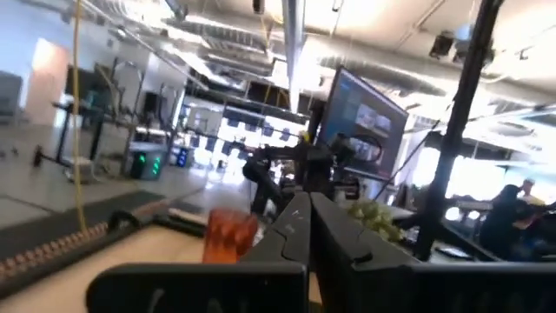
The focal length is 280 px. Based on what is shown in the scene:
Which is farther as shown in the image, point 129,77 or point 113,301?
point 129,77

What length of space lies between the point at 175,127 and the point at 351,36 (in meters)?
3.456

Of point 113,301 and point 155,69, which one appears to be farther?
point 155,69

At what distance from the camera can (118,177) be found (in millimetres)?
3893

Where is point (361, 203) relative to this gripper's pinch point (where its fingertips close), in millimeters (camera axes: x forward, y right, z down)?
(562, 185, 86)

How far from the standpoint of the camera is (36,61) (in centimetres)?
425.1

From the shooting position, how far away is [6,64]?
401.7 centimetres

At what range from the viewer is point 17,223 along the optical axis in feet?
6.809

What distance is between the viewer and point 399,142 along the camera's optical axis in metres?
1.499

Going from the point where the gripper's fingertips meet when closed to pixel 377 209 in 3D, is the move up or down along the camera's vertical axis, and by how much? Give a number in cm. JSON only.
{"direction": "down", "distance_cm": 9.9}

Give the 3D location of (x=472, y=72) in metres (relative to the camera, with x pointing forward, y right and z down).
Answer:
(0.717, 0.495, -0.223)

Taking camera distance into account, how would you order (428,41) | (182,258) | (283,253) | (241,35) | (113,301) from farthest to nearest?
(241,35) → (428,41) → (182,258) → (283,253) → (113,301)

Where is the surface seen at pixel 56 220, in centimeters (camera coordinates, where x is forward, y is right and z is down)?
(227.8, -183.2, 50.2)

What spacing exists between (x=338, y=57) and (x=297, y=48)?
841mm

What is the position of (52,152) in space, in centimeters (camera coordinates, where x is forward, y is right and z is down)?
(372.3, -305.2, -8.8)

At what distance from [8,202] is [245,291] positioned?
3.290 metres

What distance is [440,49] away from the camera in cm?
315.0

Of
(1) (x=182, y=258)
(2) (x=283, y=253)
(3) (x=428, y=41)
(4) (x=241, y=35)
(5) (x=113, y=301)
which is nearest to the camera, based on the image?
(5) (x=113, y=301)

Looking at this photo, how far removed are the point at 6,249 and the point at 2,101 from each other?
267.9 cm

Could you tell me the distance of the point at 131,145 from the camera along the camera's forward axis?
155.63 inches

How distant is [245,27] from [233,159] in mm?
2322

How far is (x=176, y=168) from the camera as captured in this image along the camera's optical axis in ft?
17.319

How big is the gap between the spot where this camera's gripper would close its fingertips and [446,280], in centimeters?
7.6

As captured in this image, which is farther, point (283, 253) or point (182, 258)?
point (182, 258)

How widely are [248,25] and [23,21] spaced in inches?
130.49

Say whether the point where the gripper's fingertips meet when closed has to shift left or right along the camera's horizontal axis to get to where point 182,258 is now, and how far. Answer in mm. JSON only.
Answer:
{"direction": "left", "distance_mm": 224}

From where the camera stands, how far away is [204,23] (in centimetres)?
407.3
